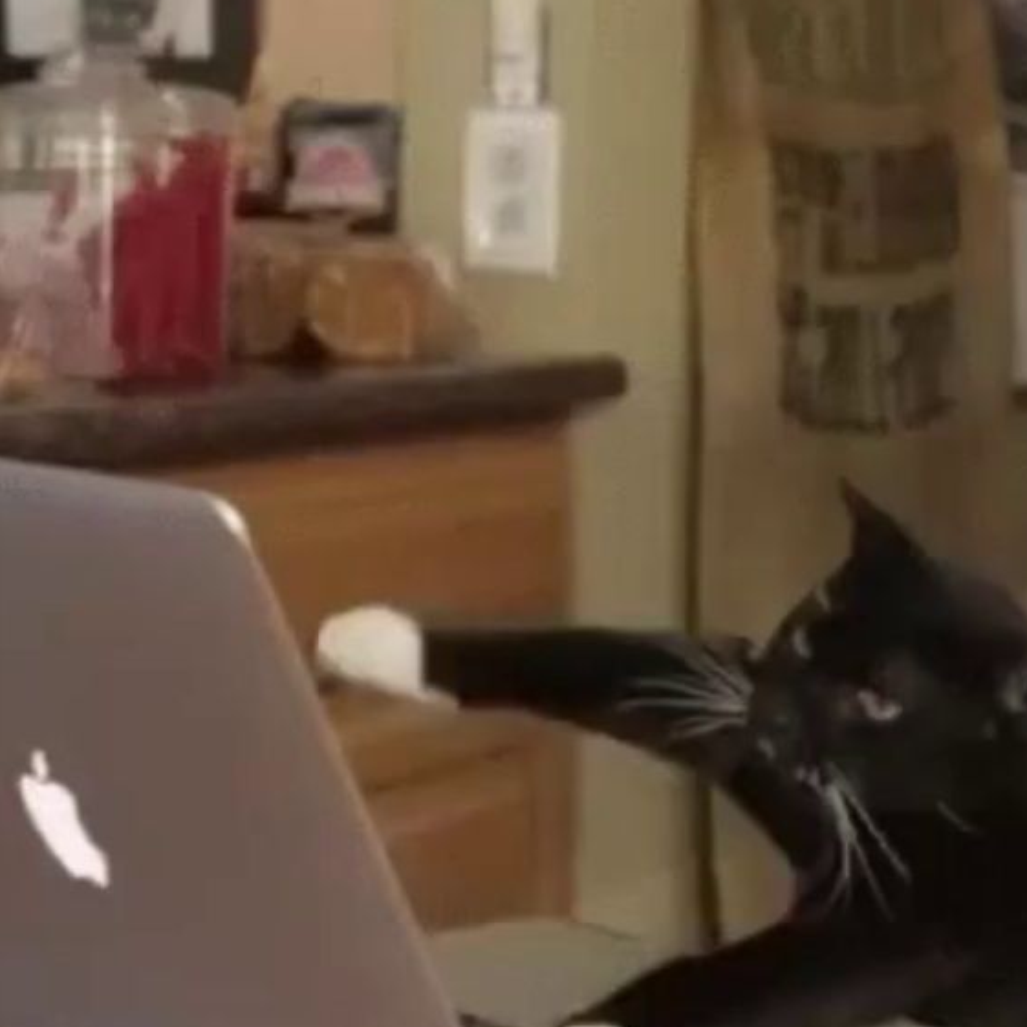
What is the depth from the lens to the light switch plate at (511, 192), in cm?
229.5
